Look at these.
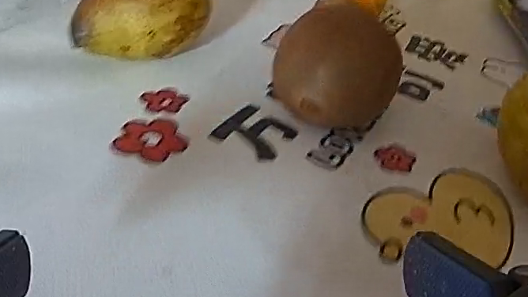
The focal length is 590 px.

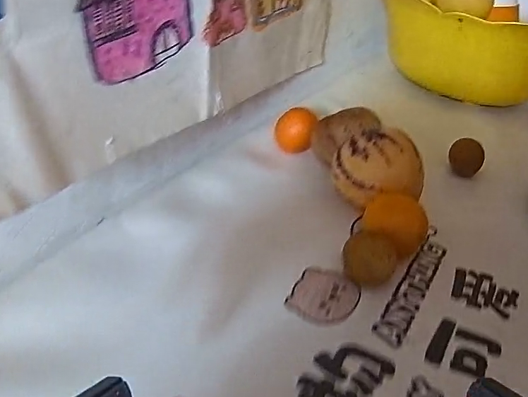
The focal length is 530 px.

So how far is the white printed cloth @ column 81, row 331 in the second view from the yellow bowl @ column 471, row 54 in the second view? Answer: That's roughly 15.2 inches.
